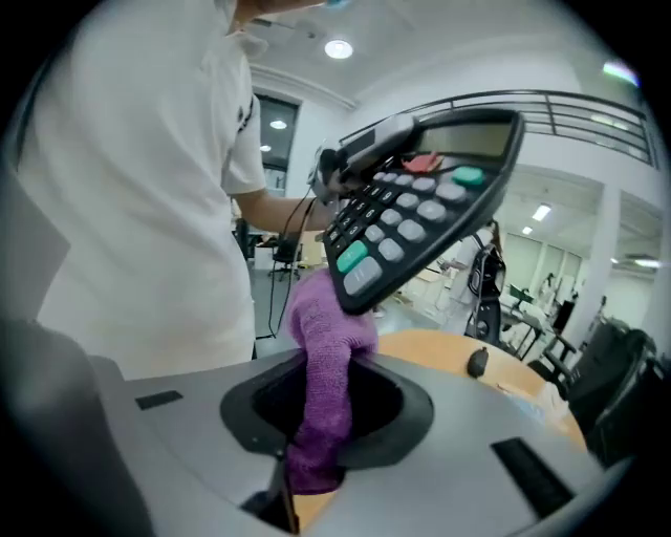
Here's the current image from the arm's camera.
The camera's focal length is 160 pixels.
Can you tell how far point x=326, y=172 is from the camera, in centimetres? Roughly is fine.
18 centimetres
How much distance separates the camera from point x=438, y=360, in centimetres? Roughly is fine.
48 centimetres
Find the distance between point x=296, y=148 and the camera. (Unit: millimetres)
3374 millimetres
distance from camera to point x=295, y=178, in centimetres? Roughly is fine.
368 centimetres
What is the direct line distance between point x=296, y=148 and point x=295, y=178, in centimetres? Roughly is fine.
80 centimetres
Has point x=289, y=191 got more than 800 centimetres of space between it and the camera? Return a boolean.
false
